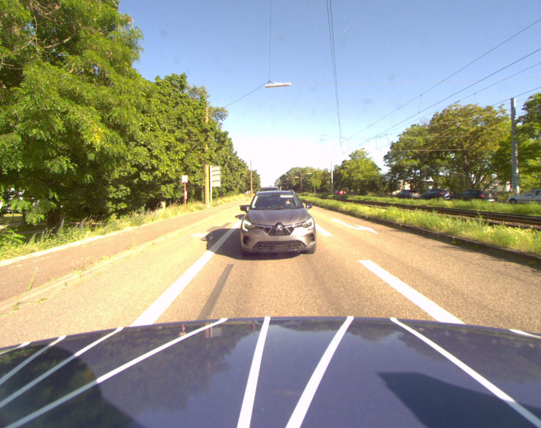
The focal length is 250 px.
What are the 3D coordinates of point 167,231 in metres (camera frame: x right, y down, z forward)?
(-4.51, 0.75, 10.77)

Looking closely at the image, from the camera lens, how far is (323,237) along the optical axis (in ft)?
28.7

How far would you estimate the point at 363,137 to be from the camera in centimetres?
2672

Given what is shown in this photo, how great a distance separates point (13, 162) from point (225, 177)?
37781 millimetres

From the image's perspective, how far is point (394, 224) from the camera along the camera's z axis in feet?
33.4

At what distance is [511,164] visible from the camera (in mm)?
28944

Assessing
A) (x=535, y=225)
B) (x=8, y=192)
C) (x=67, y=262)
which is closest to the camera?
(x=67, y=262)

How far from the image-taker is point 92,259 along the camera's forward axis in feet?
21.2

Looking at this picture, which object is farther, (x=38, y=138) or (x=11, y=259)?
(x=11, y=259)

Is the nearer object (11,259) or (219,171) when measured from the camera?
(11,259)

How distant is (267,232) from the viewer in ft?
17.3

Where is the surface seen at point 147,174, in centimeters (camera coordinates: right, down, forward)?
(-594, -190, 1165)

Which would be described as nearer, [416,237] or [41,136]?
[41,136]

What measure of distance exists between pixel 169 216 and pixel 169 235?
6.39 m

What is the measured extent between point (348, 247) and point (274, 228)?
9.92 ft

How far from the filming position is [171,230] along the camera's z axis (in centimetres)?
1123

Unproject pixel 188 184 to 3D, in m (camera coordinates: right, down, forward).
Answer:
(-7.53, -2.80, 22.36)

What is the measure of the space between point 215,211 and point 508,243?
19199 mm

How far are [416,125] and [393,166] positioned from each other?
322 inches

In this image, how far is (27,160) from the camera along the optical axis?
21.2ft

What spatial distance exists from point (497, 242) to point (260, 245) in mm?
5441

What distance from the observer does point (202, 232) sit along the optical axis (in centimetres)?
1097

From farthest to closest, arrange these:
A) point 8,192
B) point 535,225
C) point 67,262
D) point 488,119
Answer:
point 488,119, point 535,225, point 8,192, point 67,262
